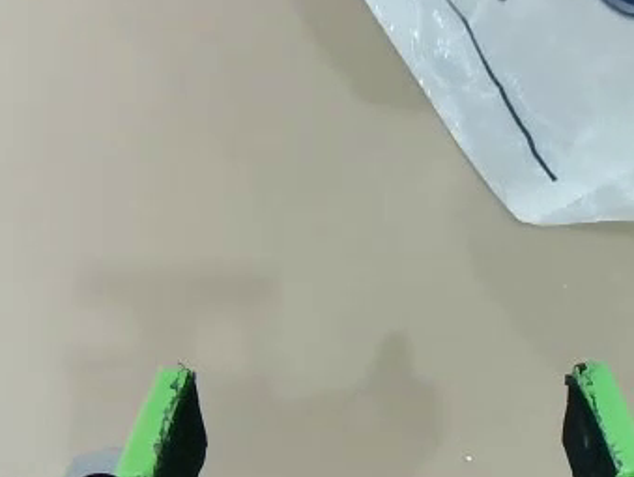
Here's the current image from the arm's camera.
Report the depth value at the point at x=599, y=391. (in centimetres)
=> 12.1 cm.
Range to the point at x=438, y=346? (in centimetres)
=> 30.4 cm.
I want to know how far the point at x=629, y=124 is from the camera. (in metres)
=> 0.208 m.
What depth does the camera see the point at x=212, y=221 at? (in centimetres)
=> 29.6 cm.
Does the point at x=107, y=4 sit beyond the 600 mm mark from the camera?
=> No.
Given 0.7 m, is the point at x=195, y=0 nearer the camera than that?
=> Yes.
